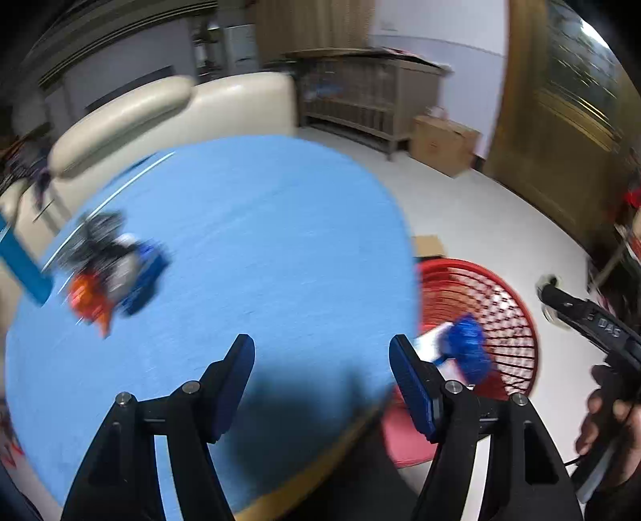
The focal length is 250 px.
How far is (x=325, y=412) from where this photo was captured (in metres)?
0.17

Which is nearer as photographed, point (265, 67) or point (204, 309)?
point (204, 309)

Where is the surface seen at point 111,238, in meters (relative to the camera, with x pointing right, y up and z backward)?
(-0.200, 0.035, -0.173)

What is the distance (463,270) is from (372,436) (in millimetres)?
281

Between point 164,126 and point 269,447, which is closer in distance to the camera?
point 269,447

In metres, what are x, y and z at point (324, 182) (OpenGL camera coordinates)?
(0.008, 0.148, -0.377)

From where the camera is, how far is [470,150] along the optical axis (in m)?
1.55

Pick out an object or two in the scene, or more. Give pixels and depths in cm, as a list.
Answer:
- blue wrapper (466, 345): 29.9 cm
- basket (508, 303): 29.5 cm

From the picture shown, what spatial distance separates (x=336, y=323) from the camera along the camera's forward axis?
219 mm

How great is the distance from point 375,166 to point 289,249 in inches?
66.58

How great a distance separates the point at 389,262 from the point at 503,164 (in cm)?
215.4

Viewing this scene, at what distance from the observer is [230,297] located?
241mm

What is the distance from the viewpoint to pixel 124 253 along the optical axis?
19.5 centimetres

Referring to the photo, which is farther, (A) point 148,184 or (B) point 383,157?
(B) point 383,157

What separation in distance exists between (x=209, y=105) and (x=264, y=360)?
0.78 m

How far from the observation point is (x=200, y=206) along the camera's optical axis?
0.36 meters

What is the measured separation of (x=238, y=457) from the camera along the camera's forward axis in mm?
143

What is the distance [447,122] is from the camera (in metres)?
1.52
